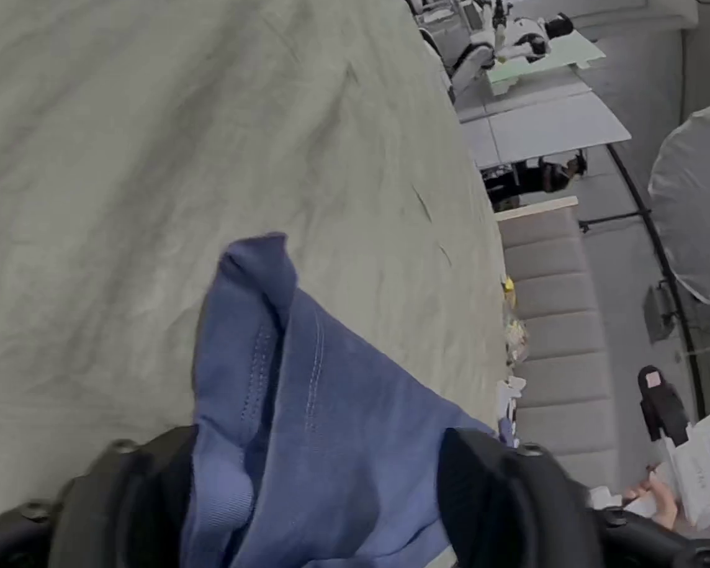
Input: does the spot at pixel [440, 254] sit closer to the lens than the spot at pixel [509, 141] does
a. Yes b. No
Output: a
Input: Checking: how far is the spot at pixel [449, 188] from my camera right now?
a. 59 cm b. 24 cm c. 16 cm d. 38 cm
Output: a
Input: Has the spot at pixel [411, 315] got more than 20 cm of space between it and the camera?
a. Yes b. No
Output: a
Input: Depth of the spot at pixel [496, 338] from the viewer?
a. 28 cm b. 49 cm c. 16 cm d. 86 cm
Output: d
